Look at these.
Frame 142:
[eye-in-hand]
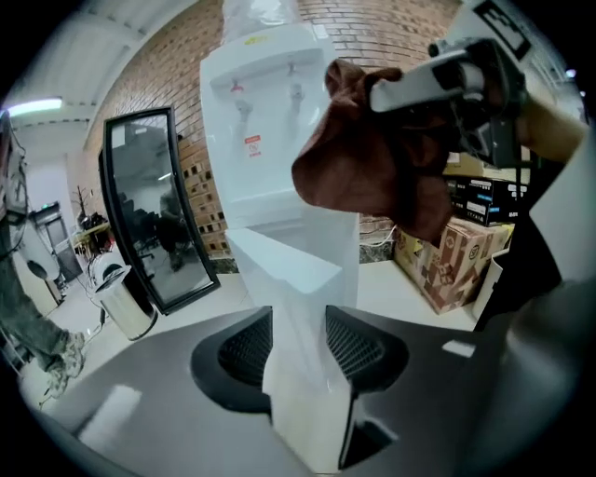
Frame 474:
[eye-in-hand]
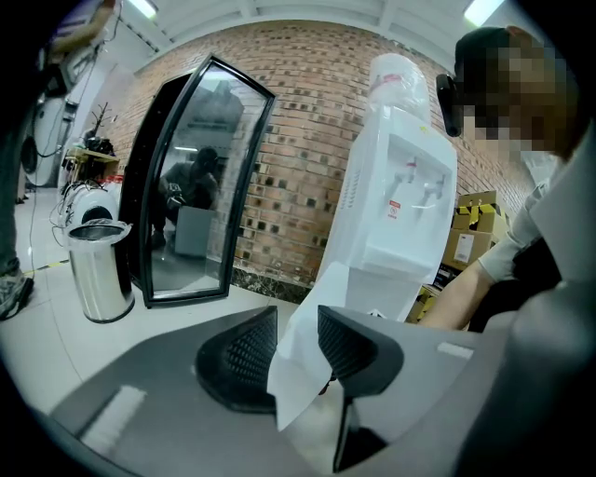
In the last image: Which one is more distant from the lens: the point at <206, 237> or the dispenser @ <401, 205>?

Between the dispenser @ <401, 205> and the point at <206, 237>, the one that lies farther from the camera is the point at <206, 237>.

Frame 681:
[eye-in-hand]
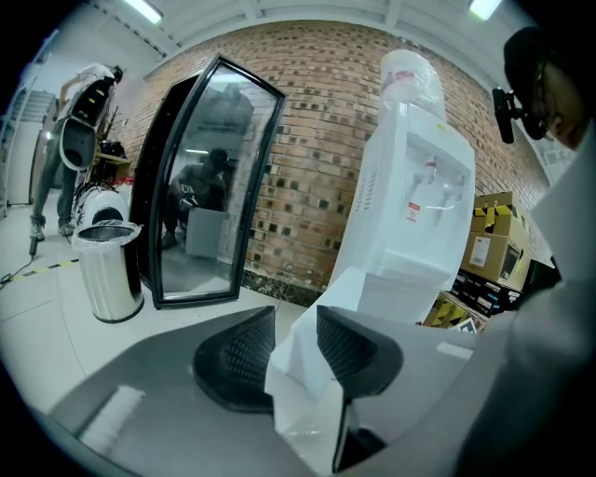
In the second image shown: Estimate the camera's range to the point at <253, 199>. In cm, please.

From the lens, the point at <253, 199> is about 72.1 centimetres away.

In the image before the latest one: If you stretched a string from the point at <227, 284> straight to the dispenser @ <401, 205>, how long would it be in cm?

The segment joining the point at <227, 284> and the dispenser @ <401, 205> has a length of 73.9 centimetres.

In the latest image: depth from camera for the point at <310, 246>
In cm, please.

The point at <310, 246> sits 71.0 centimetres from the camera.

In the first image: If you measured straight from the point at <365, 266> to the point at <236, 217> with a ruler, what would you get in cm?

The point at <365, 266> and the point at <236, 217> are 68.4 centimetres apart.

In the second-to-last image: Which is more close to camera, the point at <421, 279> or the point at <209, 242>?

Between the point at <421, 279> and the point at <209, 242>, the lens is nearest to the point at <421, 279>.

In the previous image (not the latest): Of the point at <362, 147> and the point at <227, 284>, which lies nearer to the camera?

When the point at <362, 147> and the point at <227, 284> are compared by distance to the camera, the closer is the point at <362, 147>.

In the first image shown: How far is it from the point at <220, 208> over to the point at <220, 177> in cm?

The estimated distance from the point at <220, 177> to the point at <220, 208> is 54.8 centimetres.

